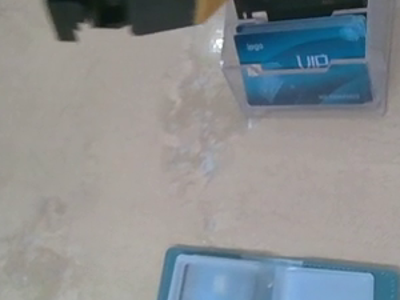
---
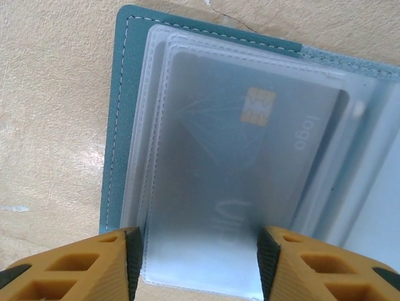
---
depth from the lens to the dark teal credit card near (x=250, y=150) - 8.4 centimetres
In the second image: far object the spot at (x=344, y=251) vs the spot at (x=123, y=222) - the spot at (x=123, y=222)
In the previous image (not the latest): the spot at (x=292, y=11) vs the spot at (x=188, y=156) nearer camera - the spot at (x=292, y=11)
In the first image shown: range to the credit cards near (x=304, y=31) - 33.1 centimetres
